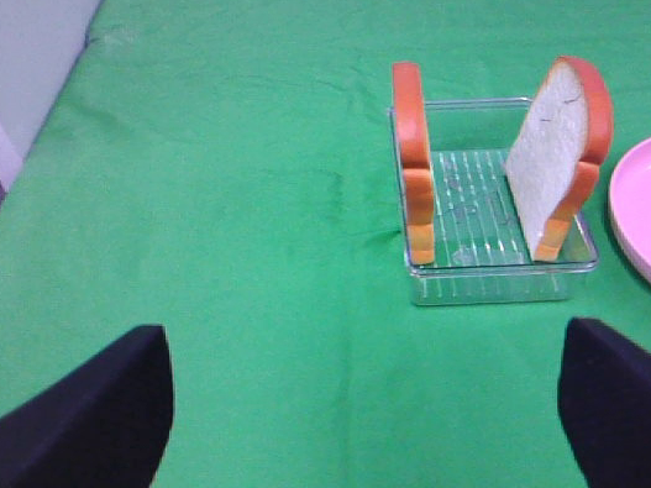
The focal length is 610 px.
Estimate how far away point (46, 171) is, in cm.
54.9
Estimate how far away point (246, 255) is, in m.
0.48
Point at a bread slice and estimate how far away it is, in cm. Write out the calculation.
Pixel: (560, 150)
Opposite edges: (523, 231), (597, 69)
Size in pixels = sqrt((597 - 523)^2 + (231 - 69)^2) = 178 px
True size: about 13.7 cm
Distance from the camera = focal length * true size / size in pixels = 610 * 13.7 / 178 = 46.9 cm
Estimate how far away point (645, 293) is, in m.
0.46
